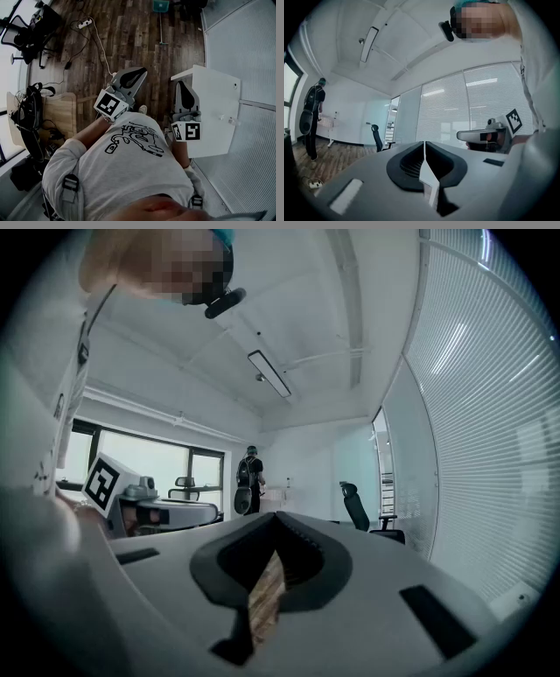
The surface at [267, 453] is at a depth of 3.88 m.
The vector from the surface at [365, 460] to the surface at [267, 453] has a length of 2.62 m.
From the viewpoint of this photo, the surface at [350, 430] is 2.95 m away.
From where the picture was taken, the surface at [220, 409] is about 2.81 m away.
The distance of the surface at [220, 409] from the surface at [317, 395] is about 2.63 m.
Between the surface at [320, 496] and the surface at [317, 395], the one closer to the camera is the surface at [320, 496].
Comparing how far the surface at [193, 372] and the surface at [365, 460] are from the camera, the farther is the surface at [365, 460].
